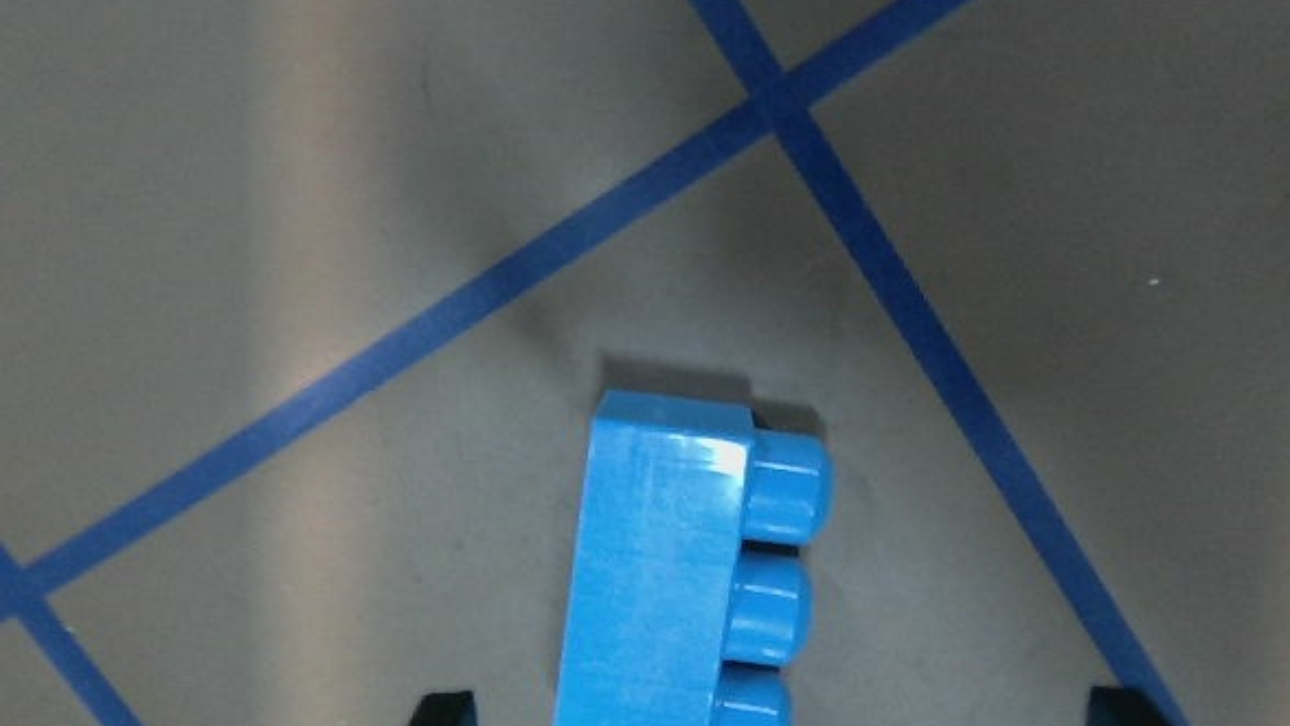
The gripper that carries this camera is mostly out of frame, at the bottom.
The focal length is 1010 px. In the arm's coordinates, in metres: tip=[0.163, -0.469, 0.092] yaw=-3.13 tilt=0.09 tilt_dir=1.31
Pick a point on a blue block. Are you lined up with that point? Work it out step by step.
Blue block: pixel (685, 621)
Going straight down, the gripper lands at: (768, 520)
Offset right in the image ≈ -0.020 m
Offset up in the image ≈ -0.022 m
Image right, in the arm's axes = (cos(yaw), sin(yaw)) = (cos(-3.13), sin(-3.13)) = (-1.000, -0.012)
Image up, in the arm's axes = (-sin(yaw), cos(yaw)) = (0.012, -1.000)
Move = offset right × image right + offset up × image up = -0.020 × (-1.000, -0.012) + (-0.022) × (0.012, -1.000) = (0.020, 0.022) m
Goal = tip + move = (0.163, -0.469) + (0.020, 0.022) = (0.183, -0.447) m
Length of the move = √(0.020² + 0.022²) = 0.030 m
Lined up (within 0.02 m)? 0.030 ≥ 0.02, so no
